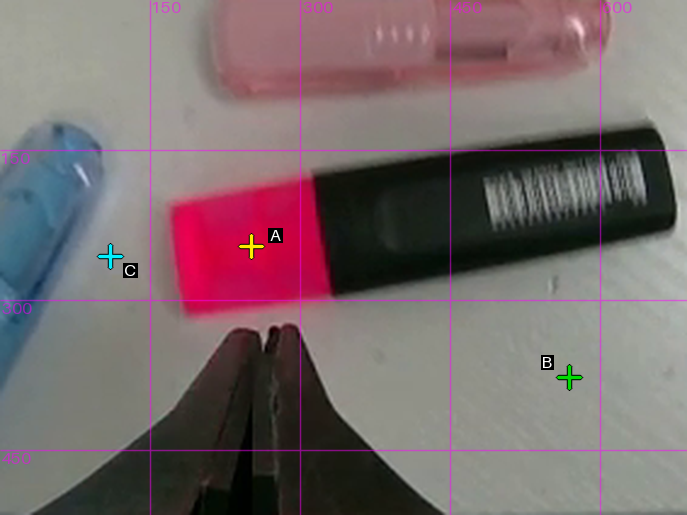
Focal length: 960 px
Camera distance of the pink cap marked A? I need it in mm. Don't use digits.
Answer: Two hundred three millimetres.
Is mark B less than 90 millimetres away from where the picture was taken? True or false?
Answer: False.
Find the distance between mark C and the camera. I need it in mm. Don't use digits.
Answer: Two hundred twenty-one millimetres.
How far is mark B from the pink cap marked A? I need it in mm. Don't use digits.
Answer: Seventy-four millimetres.
